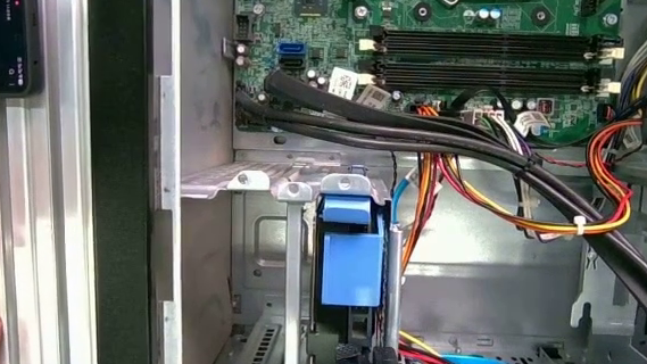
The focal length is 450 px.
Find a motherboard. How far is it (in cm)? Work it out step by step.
Pixel: (397, 5)
Edges: (236, 0), (618, 21)
Size in pixels = √((618 − 236)² + (21 − 0)²) = 383 px
Actual size ≈ 24.5 cm
Distance = focal length × actual size ÷ size in pixels = 450 × 24.5 ÷ 383 = 28.8 cm
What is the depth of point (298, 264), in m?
0.166
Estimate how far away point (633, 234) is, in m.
0.256
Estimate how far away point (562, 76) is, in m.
0.284
